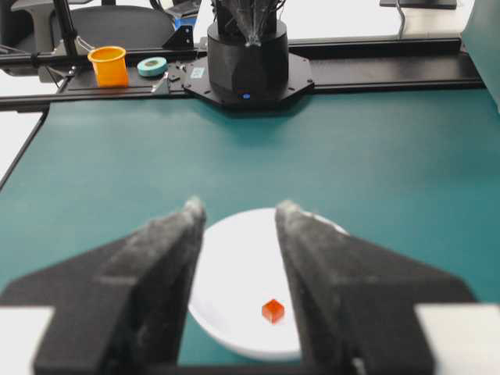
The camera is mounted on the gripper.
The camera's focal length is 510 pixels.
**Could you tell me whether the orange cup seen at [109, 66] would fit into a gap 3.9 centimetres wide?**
no

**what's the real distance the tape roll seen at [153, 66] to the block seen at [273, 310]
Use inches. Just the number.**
21.9

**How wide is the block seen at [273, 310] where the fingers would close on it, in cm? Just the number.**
1.9

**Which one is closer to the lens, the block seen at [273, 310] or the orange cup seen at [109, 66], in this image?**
block

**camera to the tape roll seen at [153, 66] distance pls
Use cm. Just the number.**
85.4

